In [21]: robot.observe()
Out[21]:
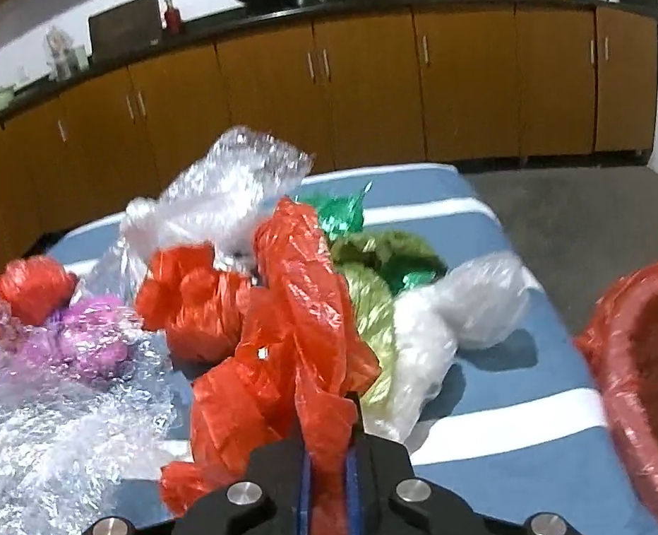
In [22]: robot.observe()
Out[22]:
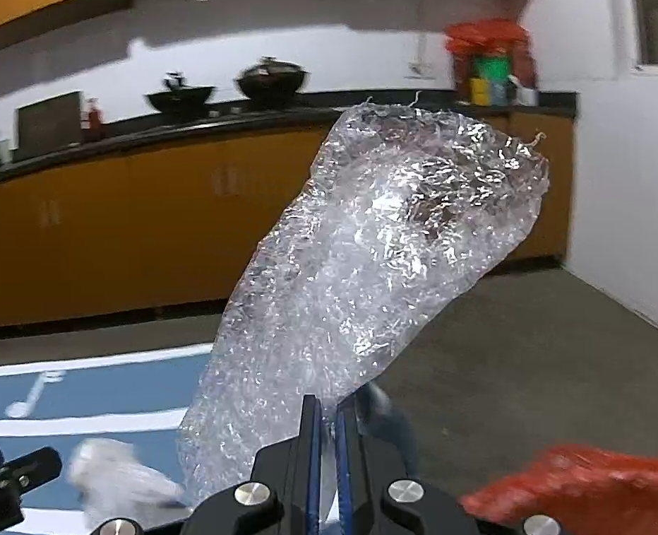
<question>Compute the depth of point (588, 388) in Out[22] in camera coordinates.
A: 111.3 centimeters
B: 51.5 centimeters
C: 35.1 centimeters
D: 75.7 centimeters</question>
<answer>A: 111.3 centimeters</answer>
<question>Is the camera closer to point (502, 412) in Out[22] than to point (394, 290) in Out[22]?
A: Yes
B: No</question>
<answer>B: No</answer>
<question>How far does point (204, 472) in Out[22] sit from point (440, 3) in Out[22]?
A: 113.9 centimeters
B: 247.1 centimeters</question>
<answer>B: 247.1 centimeters</answer>
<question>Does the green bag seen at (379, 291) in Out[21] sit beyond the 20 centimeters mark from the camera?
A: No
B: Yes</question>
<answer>B: Yes</answer>
